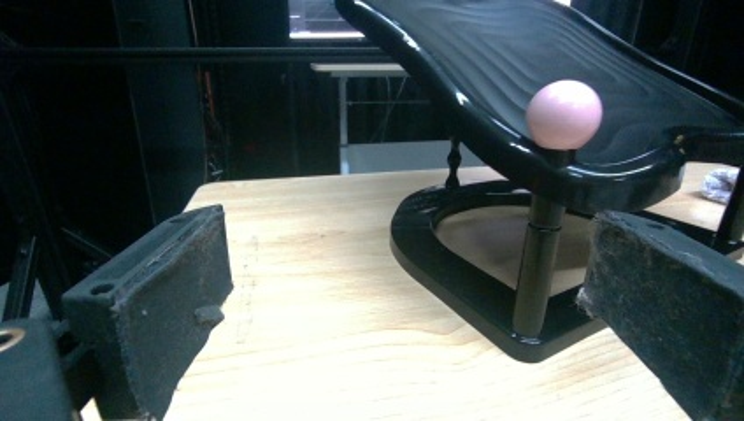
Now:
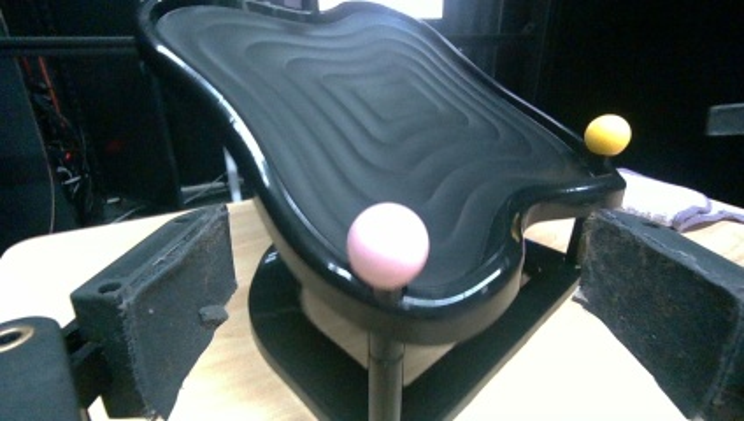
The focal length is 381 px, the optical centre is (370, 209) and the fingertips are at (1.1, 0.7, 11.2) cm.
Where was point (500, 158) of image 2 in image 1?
[652, 109]
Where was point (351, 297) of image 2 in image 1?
[527, 164]
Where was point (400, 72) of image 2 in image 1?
[548, 39]
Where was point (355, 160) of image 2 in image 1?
[513, 92]
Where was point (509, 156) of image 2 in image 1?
[661, 109]
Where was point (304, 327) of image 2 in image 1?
[444, 252]
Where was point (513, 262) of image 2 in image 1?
[667, 161]
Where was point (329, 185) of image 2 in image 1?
[495, 103]
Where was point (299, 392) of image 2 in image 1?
[441, 293]
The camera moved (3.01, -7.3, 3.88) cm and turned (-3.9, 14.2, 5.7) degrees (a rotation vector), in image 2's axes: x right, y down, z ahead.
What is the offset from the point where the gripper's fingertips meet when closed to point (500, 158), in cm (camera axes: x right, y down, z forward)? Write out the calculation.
In image 1: (652, 109)
Lens distortion: small
Corrected for the turn = (652, 109) rotated by (3.9, -14.2, -5.7) degrees = (520, 75)
Shift in y = 75 − 158 = -83 px
Pixels from centre = 75 − 209 = -134 px
Depth = (focal length × move down − pixels from centre × move ahead) ÷ shift = (381 × (-7.3) − (-134) × 3.88) ÷ (-83) = (-2781.3 − (-519.92)) ÷ (-83) = -2261.38 ÷ (-83) = 27.2 cm
Right of the camera = (x − centre x) × depth ÷ focal length = (500 − 370) × 27.2 ÷ 381 = 9.3 cm
Down from the camera = (y − centre y) × depth ÷ focal length = (158 − 209) × 27.2 ÷ 381 = -3.6 cm
Offset = (right, down, depth) − fingertips = (9.3, -3.6, 27.2) − (1.1, 0.7, 11.2) = (8.2, -4.3, 16.0) cm
Between the fingers? no
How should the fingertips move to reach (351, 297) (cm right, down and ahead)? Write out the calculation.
In image 1: (527, 164)
Lens distortion: small
Corrected for the turn = (527, 164) rotated by (3.9, -14.2, -5.7) degrees = (420, 131)
Shift in y = 131 − 297 = -166 px
Pixels from centre = 131 − 209 = -78 px
Depth = (focal length × move down − pixels from centre × move ahead) ÷ shift = (381 × (-7.3) − (-78) × 3.88) ÷ (-166) = (-2781.3 − (-302.64)) ÷ (-166) = -2478.66 ÷ (-166) = 14.9 cm
Right of the camera = (x − centre x) × depth ÷ focal length = (351 − 370) × 14.9 ÷ 381 = -0.7 cm
Down from the camera = (y − centre y) × depth ÷ focal length = (297 − 209) × 14.9 ÷ 381 = 3.4 cm
Offset = (right, down, depth) − fingertips = (-0.7, 3.4, 14.9) − (1.1, 0.7, 11.2) = (-1.8, 2.7, 3.7) cm
Between the fingers? no
